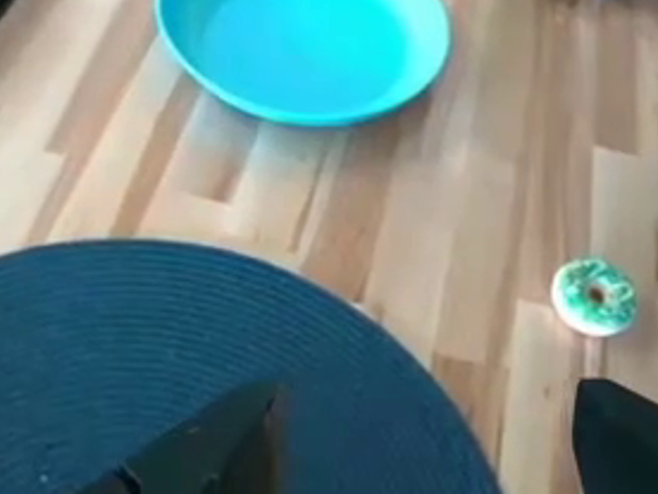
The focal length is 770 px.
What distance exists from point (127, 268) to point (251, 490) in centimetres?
36.3

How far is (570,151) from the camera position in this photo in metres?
0.540

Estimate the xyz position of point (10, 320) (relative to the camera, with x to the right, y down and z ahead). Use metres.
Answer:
(-0.163, 0.038, 0.407)

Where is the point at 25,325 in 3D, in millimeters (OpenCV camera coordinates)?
(-156, 41, 406)

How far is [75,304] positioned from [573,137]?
0.353 metres

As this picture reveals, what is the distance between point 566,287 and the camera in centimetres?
45.2

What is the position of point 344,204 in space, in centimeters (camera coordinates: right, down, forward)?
(1.1, -2.6, 48.5)

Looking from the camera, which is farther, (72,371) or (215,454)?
(72,371)

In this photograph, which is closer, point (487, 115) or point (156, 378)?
point (156, 378)

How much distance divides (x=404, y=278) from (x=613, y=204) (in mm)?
167

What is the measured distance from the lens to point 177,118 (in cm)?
50.6

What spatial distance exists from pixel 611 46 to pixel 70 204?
0.431 meters

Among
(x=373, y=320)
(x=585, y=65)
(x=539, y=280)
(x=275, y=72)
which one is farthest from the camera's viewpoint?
(x=585, y=65)

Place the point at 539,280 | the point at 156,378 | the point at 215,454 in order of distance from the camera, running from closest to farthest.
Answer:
the point at 215,454, the point at 156,378, the point at 539,280

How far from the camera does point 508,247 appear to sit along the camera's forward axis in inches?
18.98

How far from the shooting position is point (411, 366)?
0.421 metres

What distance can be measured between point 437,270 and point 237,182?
5.29 inches

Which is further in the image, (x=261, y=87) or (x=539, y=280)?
(x=261, y=87)

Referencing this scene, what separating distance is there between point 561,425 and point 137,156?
0.297 m

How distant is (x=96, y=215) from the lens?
45.5cm

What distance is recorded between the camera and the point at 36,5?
1.798 ft

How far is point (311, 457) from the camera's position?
38.4 cm

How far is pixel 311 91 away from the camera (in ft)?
1.751
